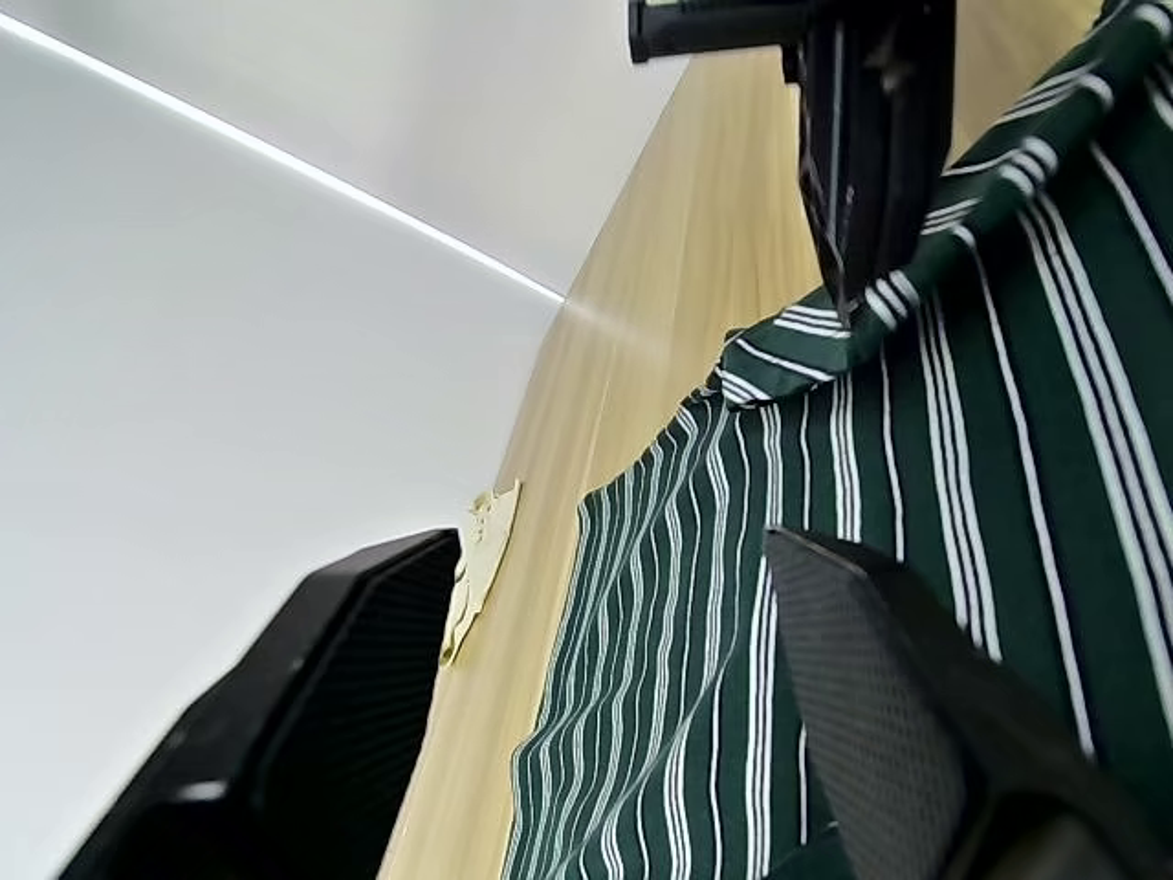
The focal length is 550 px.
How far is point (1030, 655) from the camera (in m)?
0.111
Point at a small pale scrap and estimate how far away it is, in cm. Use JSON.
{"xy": [481, 552], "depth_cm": 70.3}
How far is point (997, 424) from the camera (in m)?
0.137
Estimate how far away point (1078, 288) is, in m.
0.131
